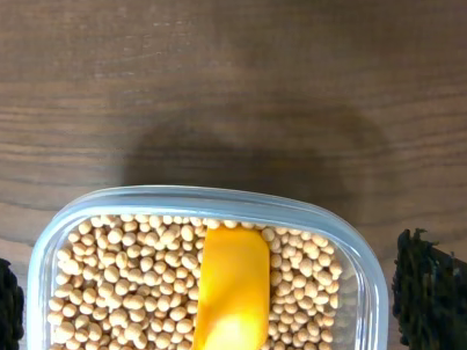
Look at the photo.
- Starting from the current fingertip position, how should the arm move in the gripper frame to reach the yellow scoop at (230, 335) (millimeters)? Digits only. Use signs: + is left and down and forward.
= -15, +68, +42
